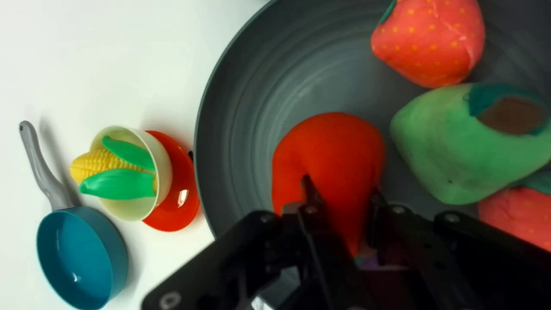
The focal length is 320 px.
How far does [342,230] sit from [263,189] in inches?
4.87

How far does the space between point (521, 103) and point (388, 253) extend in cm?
7.0

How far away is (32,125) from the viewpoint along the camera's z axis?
0.33m

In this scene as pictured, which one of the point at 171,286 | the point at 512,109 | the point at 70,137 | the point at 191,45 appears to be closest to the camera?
the point at 171,286

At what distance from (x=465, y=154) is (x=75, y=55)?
0.34 meters

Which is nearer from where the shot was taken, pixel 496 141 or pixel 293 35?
pixel 496 141

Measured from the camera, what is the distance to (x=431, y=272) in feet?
0.28

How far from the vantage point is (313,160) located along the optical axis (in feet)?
0.52

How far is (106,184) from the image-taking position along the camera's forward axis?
246mm

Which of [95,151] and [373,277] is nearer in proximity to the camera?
[373,277]

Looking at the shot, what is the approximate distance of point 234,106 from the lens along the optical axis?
9.30 inches

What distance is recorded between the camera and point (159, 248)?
324 mm

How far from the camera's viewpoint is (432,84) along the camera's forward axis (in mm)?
165

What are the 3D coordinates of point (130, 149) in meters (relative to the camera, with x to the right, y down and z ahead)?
(-0.118, -0.006, 0.254)

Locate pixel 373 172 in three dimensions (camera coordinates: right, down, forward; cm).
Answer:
(4.8, 0.8, 15.5)

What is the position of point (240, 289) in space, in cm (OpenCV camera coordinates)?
(-1.2, 4.3, 10.2)

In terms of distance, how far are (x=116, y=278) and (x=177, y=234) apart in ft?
0.27

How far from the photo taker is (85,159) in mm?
253

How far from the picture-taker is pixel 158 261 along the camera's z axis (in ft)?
1.08

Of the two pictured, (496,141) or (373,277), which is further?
(496,141)

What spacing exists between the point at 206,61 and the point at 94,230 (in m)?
0.21

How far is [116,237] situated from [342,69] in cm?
28.0

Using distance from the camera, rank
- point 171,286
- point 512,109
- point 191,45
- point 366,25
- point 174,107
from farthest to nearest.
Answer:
point 174,107, point 191,45, point 366,25, point 512,109, point 171,286
